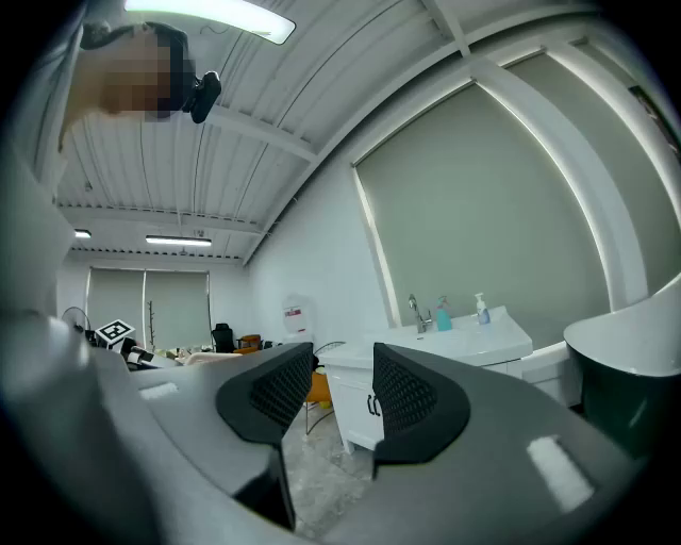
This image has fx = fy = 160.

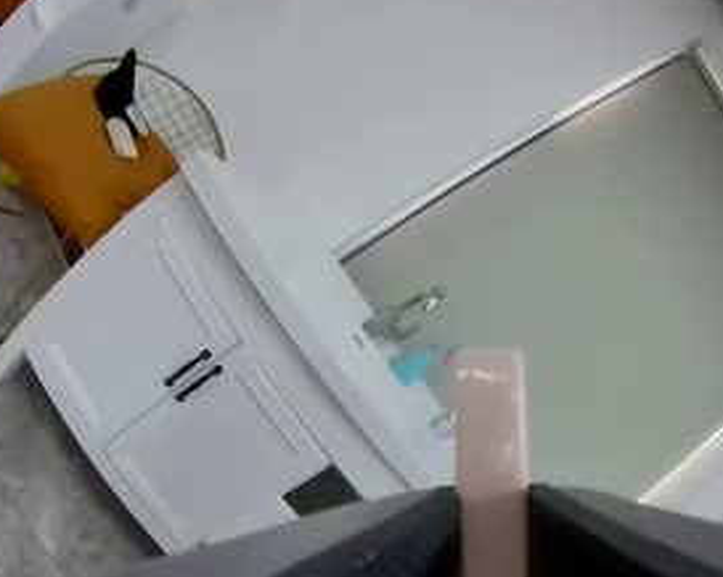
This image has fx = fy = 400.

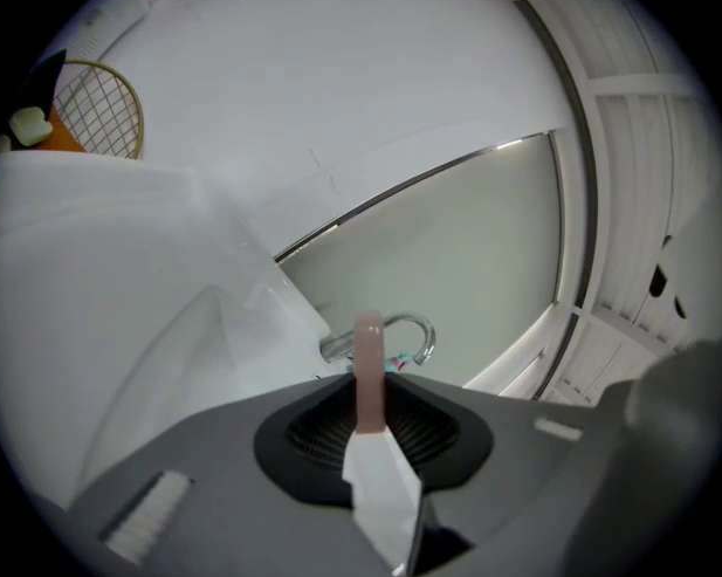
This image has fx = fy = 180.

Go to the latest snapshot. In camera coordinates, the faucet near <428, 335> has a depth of 13.6 in.
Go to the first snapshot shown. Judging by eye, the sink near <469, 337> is 23.0 in from the camera.
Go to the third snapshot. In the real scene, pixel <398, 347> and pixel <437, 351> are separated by 10.6 in, point to point.
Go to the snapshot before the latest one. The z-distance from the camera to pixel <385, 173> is 47.2 in.
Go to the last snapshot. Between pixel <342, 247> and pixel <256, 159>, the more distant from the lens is pixel <342, 247>.
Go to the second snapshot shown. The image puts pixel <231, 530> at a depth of 31.3 in.
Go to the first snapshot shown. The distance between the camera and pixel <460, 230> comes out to 36.9 in.
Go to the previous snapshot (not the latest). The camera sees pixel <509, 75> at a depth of 45.1 in.
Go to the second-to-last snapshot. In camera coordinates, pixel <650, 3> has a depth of 42.1 in.
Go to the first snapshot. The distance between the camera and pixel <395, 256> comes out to 50.9 in.
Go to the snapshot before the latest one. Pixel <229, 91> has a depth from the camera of 49.4 in.
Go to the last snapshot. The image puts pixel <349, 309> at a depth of 24.0 in.
